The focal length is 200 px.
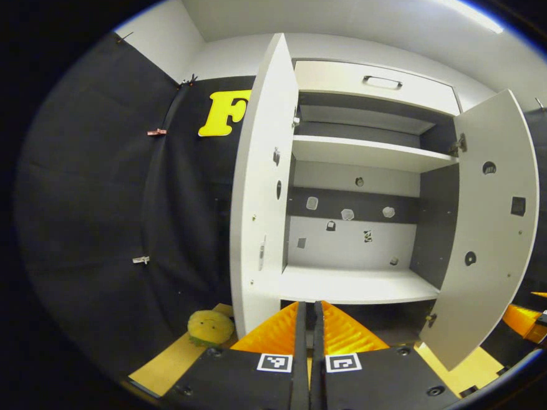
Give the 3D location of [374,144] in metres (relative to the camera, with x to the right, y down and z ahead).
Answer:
(0.234, -0.168, 0.411)

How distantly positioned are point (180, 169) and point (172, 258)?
0.487 m

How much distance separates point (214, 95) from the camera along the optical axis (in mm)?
846

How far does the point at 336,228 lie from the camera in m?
0.709

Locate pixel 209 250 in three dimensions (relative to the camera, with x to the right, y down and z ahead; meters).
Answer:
(-0.297, 0.227, 0.852)

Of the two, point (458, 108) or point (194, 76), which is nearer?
point (458, 108)

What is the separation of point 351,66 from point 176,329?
5.218 ft

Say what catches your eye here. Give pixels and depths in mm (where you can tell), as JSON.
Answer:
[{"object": "cabinet", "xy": [355, 187], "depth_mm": 697}, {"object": "drawer", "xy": [374, 85], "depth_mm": 379}, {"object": "wood floor", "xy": [171, 367]}]

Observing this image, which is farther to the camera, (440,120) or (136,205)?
(136,205)

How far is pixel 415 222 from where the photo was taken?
0.624 metres

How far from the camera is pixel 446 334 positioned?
10.04 inches

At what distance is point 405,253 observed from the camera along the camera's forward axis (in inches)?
24.74

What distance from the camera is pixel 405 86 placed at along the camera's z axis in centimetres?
36.0

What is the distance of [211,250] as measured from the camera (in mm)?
851

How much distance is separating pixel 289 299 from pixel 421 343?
47.4 cm

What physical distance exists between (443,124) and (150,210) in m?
1.236

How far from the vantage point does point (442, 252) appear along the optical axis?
1.367ft

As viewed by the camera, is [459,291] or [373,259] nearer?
[459,291]
